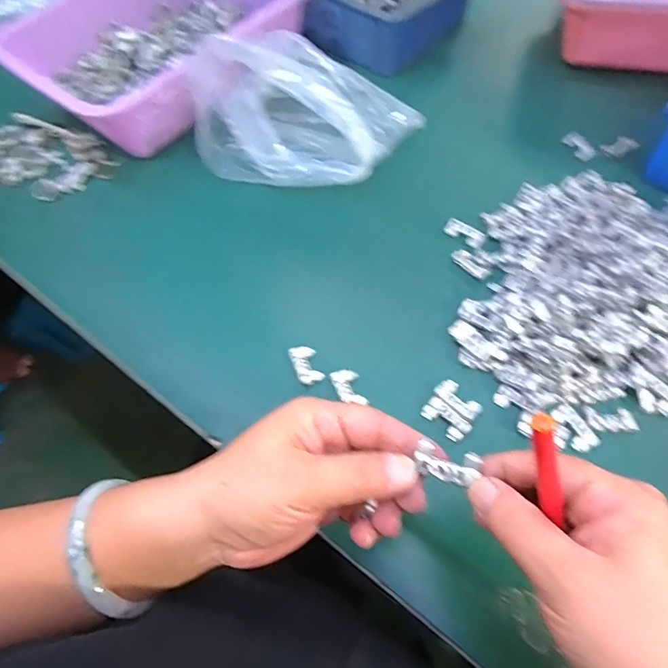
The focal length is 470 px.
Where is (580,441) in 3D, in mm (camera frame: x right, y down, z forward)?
(169, 74, 324)

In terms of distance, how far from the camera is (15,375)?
1.054 meters

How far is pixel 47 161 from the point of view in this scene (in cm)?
50.6

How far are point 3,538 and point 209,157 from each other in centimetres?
35.5

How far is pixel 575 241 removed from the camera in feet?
1.269

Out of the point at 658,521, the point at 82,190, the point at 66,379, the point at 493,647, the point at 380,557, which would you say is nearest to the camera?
the point at 658,521

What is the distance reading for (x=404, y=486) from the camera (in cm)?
22.0

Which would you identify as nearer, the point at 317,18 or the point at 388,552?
the point at 388,552

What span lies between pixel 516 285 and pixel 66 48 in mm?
587

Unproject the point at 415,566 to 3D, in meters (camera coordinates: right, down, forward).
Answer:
(0.064, 0.183, 0.371)

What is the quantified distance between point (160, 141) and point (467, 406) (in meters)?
0.408

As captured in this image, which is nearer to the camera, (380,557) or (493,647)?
(493,647)

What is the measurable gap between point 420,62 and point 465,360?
0.384 metres

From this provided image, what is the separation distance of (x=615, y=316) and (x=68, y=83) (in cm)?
58.9

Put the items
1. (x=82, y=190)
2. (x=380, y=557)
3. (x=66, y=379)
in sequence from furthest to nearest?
(x=66, y=379)
(x=82, y=190)
(x=380, y=557)

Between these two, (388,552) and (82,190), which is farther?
(82,190)

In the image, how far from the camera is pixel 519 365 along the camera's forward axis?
351 mm

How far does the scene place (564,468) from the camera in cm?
20.1

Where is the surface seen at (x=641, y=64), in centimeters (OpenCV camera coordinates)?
(31.3, -27.5, 48.1)

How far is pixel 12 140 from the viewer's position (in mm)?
517

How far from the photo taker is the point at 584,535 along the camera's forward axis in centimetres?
19.2

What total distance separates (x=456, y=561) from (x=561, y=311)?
20.5 centimetres

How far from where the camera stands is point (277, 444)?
0.222 m
